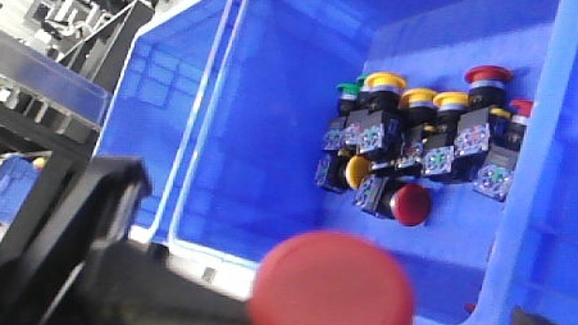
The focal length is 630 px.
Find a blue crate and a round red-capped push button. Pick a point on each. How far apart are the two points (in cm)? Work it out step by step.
Blue crate: pixel (178, 51), depth: about 104.3 cm
Round red-capped push button: pixel (332, 297), depth: about 14.2 cm
Difference in the image plane: about 34.8 cm
Depth difference = 104.3 - 14.2 = 90.1 cm
Distance = sqrt(difference in the image plane^2 + depth difference^2) = sqrt(34.8^2 + 90.1^2) = 96.6 cm
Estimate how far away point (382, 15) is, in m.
0.703
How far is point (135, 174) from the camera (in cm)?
23.2
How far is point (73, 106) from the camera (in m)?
1.056
